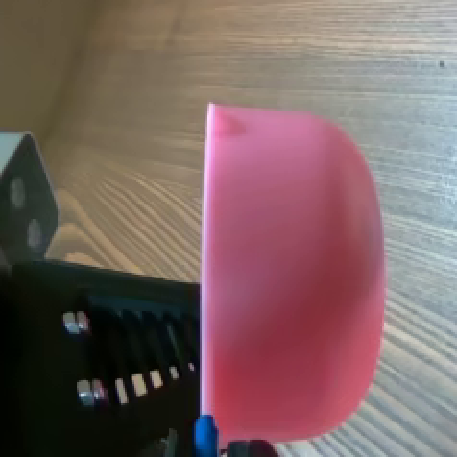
**Question:** From the image, estimate how long the pink scoop really is. [mm] Return JSON.
**Answer:** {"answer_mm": 66}

**Question:** What's the depth to the pink scoop (mm)? Return JSON.
**Answer:** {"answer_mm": 113}

